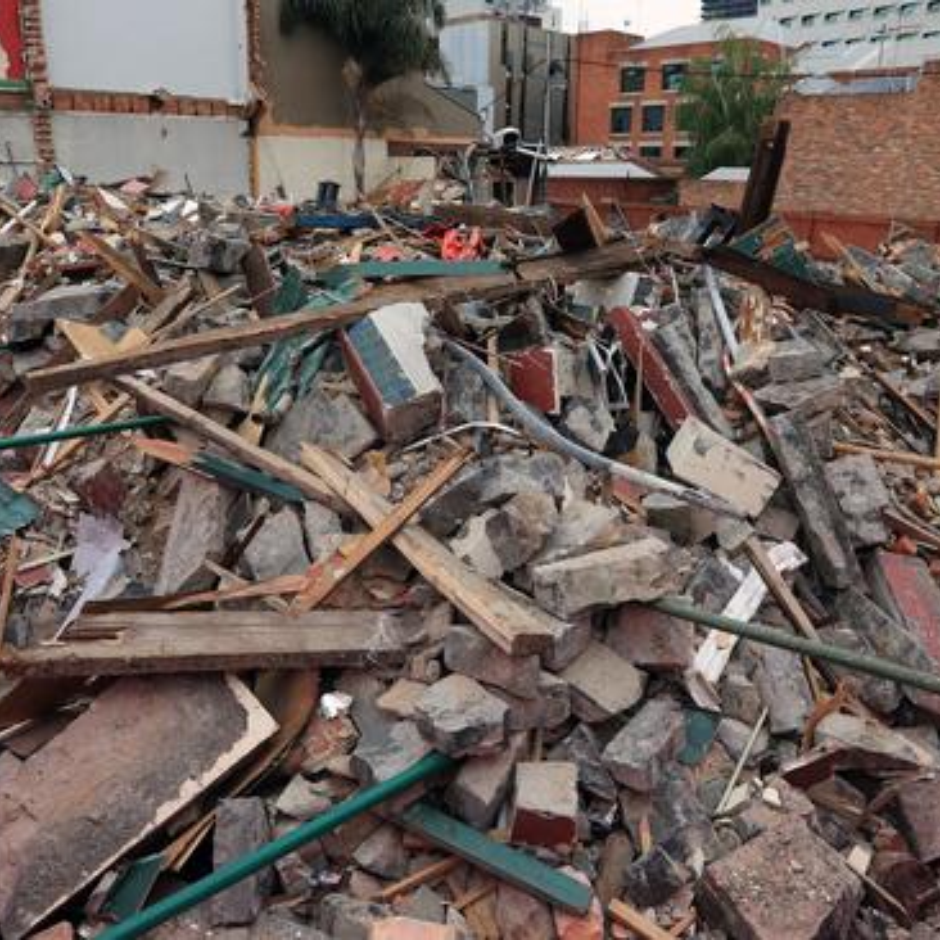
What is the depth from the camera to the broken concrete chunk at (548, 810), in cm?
334.6
